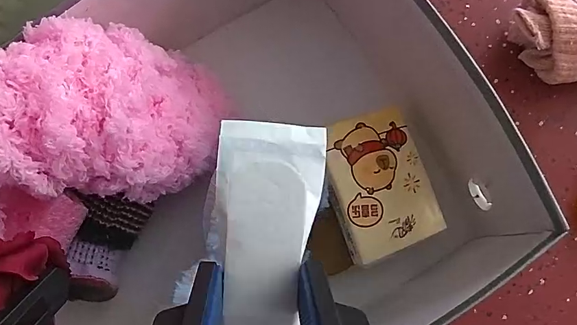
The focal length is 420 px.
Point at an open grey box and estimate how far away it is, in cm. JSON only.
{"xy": [509, 140], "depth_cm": 14.5}
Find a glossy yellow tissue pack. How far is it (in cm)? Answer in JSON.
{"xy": [382, 195], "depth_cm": 21.1}
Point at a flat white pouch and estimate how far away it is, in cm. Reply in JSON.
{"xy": [262, 209], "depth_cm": 12.5}
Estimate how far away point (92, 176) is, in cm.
18.0
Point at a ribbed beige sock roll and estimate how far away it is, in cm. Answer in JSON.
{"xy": [560, 37], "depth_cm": 19.2}
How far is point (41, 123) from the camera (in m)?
0.155
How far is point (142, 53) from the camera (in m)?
0.184
